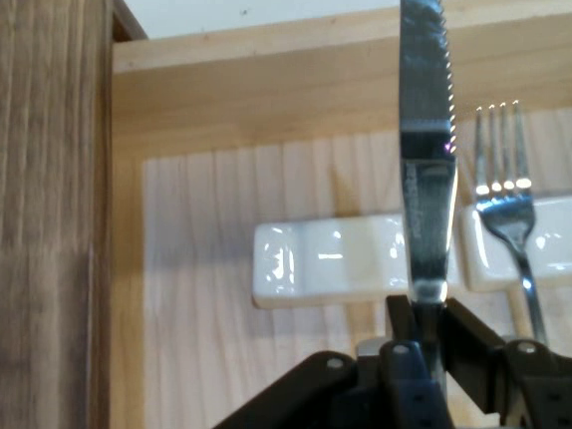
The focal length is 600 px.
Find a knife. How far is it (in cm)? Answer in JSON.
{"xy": [426, 107], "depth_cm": 17.0}
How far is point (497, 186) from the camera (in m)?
0.306
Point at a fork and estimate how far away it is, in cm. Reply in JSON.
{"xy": [503, 202], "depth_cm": 30.3}
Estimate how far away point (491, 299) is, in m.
0.310
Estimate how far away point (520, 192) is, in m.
0.304
